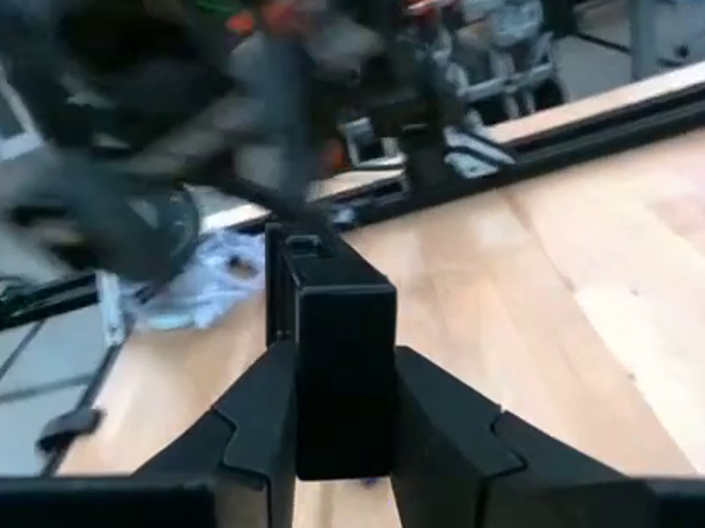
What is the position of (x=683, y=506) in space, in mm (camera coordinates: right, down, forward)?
(21, 15, 37)

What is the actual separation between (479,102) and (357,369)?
7.204 ft

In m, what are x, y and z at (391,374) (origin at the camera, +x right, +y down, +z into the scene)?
(0.006, 0.018, 0.091)

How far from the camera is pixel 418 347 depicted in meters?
0.427

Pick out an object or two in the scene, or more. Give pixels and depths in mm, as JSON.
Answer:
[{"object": "black block", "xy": [330, 325], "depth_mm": 87}]

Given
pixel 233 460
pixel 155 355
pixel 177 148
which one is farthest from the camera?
pixel 155 355

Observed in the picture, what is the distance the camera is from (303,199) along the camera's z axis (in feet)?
0.623

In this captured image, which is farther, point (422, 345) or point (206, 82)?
point (422, 345)

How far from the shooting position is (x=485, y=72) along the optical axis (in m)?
2.150

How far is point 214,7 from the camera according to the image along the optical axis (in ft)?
0.697

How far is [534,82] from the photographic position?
83.87 inches

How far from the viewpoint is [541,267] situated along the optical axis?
472mm

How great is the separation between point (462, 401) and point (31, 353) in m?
2.905

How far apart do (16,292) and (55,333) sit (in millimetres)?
2185

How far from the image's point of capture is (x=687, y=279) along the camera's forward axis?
1.351ft

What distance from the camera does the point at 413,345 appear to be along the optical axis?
0.431 m

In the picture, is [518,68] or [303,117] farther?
[518,68]

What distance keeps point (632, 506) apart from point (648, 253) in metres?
0.457
